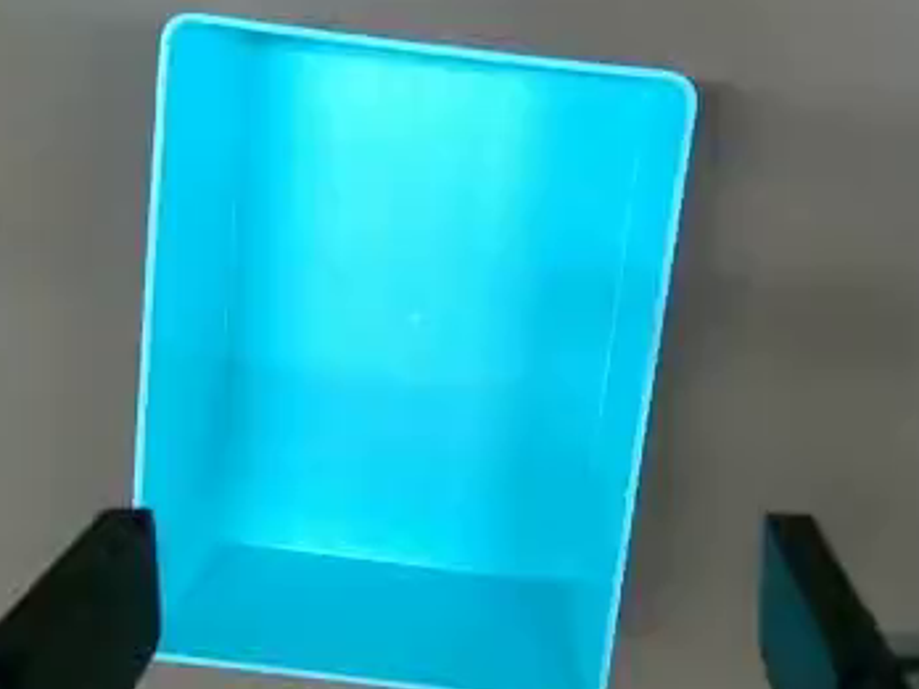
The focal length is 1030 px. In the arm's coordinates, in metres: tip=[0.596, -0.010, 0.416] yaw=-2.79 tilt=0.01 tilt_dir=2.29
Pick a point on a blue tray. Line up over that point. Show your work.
Blue tray: pixel (405, 273)
Where the gripper would land: (513, 184)
Gap right in the picture ≈ -0.061 m
Gap up in the picture ≈ -0.050 m
Picture right, in the arm's axes = (cos(yaw), sin(yaw)) = (cos(-2.79), sin(-2.79)) = (-0.939, -0.344)
Picture up, in the arm's axes = (-sin(yaw), cos(yaw)) = (0.344, -0.939)
Move = gap right × picture right + gap up × picture up = -0.061 × (-0.939, -0.344) + (-0.050) × (0.344, -0.939) = (0.040, 0.068) m
Goal = tip + move = (0.596, -0.010) + (0.040, 0.068) = (0.636, 0.058) m
Distance to move = √(0.040² + 0.068²) = 0.079 m
Lined up already (within 0.02 m)? 0.079 ≥ 0.02, so no
